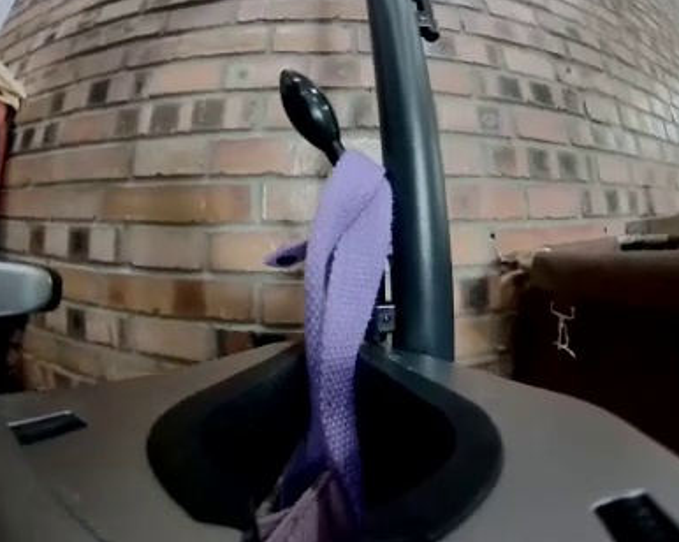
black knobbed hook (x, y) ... 312,117
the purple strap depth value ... 9.9 centimeters
